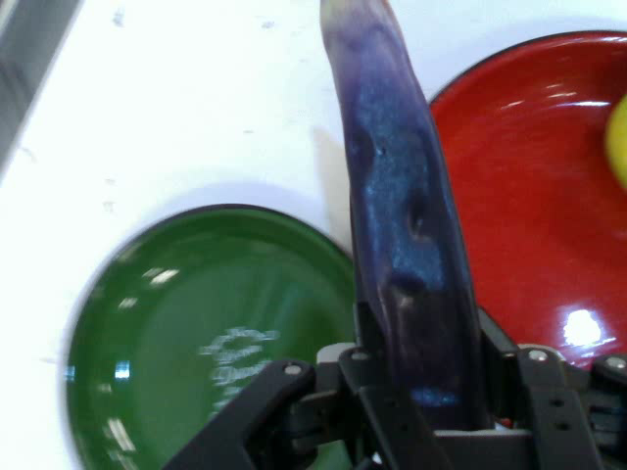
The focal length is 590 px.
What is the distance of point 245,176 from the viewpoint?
42.9 cm

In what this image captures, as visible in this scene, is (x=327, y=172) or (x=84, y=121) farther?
(x=84, y=121)

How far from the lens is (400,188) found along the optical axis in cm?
16.7

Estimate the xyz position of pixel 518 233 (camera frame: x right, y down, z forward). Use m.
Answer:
(0.129, -0.001, 0.375)

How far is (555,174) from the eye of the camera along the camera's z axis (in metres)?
0.377

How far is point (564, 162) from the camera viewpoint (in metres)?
0.377

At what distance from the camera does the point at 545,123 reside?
1.256ft

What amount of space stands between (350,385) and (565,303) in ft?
0.911

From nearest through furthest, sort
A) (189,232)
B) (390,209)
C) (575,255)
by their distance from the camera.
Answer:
(390,209) → (575,255) → (189,232)

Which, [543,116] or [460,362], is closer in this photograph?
[460,362]

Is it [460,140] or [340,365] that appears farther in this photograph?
[460,140]

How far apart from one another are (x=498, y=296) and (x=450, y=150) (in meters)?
0.098

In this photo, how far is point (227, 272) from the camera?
0.410m

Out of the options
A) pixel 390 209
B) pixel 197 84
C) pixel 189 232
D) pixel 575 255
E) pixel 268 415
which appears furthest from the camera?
pixel 197 84

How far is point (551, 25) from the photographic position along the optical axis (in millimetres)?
402

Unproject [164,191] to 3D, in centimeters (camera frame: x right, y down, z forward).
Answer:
(-11.2, -3.2, 44.2)

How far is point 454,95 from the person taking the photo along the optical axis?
0.363 m

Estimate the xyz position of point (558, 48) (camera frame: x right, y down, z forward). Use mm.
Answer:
(147, -112, 359)

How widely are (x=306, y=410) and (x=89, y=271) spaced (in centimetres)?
35.4

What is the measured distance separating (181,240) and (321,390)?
29.0 centimetres

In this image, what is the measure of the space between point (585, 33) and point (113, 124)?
0.337 metres

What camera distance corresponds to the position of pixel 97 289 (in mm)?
413

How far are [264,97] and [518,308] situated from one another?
231mm
